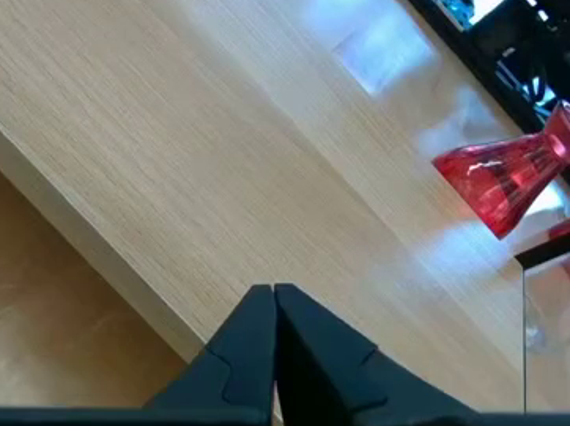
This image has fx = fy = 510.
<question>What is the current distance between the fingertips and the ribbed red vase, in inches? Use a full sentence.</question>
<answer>Measured at the fingertips, my distance to the ribbed red vase is 10.5 inches.</answer>
